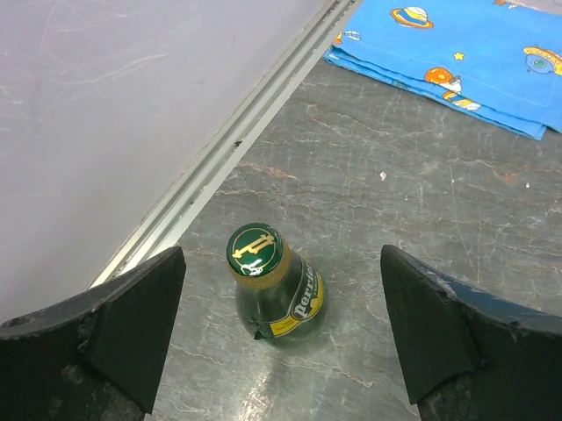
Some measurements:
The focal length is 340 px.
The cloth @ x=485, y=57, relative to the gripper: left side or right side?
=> right
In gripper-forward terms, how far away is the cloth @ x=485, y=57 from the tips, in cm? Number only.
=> 32.2
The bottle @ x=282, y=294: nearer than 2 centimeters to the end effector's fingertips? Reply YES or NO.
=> NO
